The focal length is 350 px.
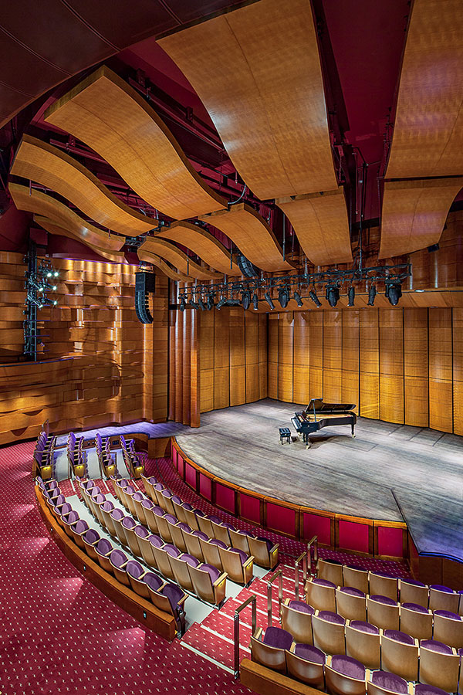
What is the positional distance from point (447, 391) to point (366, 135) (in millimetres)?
6235

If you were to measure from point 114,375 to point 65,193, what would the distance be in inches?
209

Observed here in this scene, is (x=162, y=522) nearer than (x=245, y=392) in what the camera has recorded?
Yes

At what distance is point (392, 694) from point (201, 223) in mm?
6917

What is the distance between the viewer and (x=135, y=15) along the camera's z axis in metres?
1.58

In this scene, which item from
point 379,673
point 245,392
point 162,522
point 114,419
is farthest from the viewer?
point 245,392

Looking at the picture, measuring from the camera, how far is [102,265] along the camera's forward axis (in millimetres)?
9234

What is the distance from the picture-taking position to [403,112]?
2.91 meters

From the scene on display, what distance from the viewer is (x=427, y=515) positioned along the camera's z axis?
476 centimetres

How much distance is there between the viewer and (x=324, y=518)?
4848 mm

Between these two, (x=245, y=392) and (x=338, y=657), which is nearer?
(x=338, y=657)

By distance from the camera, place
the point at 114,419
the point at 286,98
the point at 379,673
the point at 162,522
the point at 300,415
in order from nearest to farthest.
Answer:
the point at 379,673 < the point at 286,98 < the point at 162,522 < the point at 300,415 < the point at 114,419

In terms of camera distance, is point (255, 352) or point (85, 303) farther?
point (255, 352)

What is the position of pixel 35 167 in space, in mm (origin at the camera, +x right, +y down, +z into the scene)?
(-2457, -2255, 4438)

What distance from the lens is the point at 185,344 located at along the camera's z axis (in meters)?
9.41

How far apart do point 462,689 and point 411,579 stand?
1.92m

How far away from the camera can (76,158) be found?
193 inches

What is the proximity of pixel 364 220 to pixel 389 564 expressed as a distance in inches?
243

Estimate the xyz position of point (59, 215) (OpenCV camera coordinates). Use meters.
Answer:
(-3.05, -2.33, 6.28)

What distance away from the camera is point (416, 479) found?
19.2 feet

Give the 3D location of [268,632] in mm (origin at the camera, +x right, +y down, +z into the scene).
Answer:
(283, 2153, 2686)

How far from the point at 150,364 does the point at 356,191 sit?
21.5 ft

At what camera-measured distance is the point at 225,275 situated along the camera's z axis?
28.5 ft
